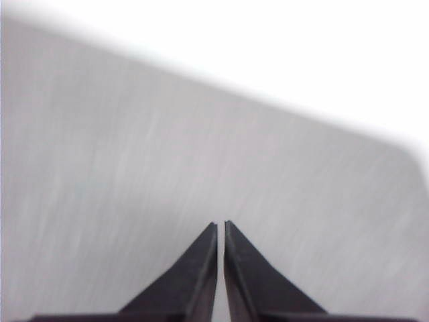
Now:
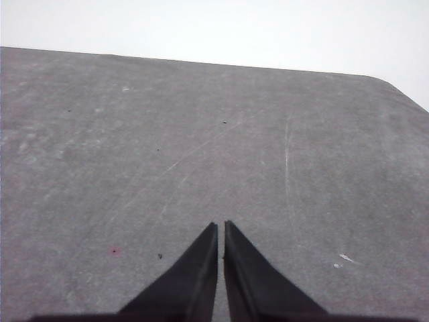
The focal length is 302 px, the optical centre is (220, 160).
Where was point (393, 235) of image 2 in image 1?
out of view
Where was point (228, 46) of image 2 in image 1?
[265, 86]
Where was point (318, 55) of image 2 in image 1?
[356, 117]
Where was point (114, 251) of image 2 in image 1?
out of view
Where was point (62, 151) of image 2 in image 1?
[76, 243]
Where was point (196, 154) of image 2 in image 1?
hidden
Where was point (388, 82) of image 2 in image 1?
[419, 157]
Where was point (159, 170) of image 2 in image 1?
hidden
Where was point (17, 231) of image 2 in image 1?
out of view
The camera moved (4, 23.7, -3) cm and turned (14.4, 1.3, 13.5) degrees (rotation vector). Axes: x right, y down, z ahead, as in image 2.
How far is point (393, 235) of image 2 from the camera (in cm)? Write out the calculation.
Match in image 1: out of view, so can't triangulate
Depth by eye ≈ 28.8 cm
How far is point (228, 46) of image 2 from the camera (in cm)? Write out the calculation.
Match in image 1: (265, 86)
Lens distortion: small
Corrected for the turn = (265, 86) rotated by (-14.4, -1.3, -13.5) degrees = (248, 155)
Shift in y = 155 − 46 = 109 px
Pixels from centre = 155 − 160 = -5 px
Depth = (focal length × move down − pixels from centre × move ahead) ÷ shift = (302 × 23.7 − (-5) × (-3)) ÷ 109 = (7157.4 − 15) ÷ 109 = 7142.4 ÷ 109 = 65.5 cm
